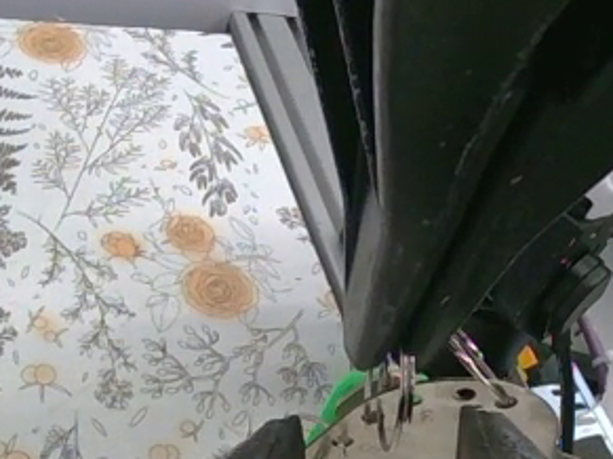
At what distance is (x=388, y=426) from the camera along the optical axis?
162 mm

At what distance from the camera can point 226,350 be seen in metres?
0.464

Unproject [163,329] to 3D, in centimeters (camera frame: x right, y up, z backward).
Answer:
(-7.1, -5.1, -46.4)

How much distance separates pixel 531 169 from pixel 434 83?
0.021 metres

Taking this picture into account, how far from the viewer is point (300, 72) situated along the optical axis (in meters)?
0.651

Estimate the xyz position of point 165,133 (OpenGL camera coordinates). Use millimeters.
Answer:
(-84, 57, -570)

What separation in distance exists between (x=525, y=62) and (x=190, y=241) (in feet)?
1.388

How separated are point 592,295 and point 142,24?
0.409 metres

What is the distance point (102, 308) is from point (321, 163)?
18.3cm

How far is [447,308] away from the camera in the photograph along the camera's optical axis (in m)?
0.140

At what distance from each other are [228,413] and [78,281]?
0.346 feet

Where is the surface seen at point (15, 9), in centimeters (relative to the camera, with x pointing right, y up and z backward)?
(-19.0, 14.4, -63.4)

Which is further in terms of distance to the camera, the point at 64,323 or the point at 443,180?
the point at 64,323

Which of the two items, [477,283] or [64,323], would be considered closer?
[477,283]

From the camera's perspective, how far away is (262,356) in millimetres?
467

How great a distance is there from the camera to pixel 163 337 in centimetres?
45.9

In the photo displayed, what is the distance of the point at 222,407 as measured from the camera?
1.440ft

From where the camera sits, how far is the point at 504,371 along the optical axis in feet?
1.500

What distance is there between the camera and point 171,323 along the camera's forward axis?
0.467m

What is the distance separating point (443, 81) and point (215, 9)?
602 millimetres
